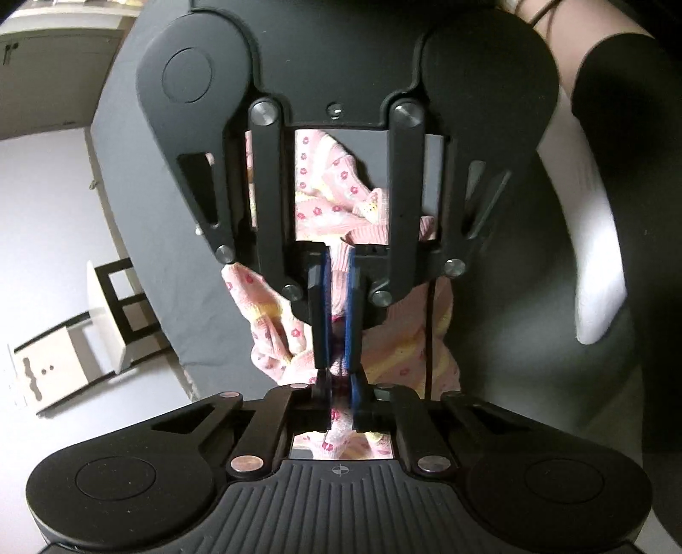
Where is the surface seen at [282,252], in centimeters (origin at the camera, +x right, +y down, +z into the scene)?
(-1.9, -1.5, 10.4)

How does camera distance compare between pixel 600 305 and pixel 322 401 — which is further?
pixel 600 305

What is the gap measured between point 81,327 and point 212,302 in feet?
4.675

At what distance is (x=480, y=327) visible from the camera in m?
0.261

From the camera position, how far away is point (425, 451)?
6.6 cm

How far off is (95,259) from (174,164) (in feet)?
6.503

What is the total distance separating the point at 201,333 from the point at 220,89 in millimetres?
482

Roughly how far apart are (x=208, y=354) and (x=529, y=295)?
46.4 cm

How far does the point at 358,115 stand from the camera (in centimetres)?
7.2

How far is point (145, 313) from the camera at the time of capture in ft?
5.201

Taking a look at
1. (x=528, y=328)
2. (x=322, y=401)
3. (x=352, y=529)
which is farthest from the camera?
(x=528, y=328)

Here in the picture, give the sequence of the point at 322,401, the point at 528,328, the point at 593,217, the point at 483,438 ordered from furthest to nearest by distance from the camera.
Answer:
the point at 528,328
the point at 593,217
the point at 322,401
the point at 483,438

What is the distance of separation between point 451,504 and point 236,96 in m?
0.101

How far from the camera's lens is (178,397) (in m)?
1.541

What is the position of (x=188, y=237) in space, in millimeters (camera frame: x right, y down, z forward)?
(-222, -90, 438)

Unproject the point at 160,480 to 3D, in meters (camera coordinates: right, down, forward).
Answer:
(-0.036, 0.036, 0.051)

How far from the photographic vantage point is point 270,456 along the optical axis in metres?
0.064

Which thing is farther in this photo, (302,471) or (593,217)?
(593,217)

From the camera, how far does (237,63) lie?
61 millimetres

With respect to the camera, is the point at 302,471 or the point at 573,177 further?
the point at 573,177

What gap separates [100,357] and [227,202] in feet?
5.639

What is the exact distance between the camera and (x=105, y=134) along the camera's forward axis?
0.542 meters

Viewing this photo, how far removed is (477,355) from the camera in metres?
0.270
